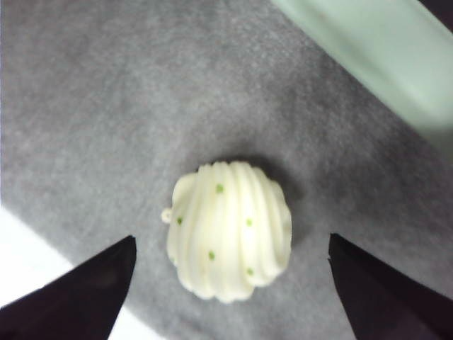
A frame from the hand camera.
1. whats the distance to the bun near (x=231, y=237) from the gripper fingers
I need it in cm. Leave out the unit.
0.5
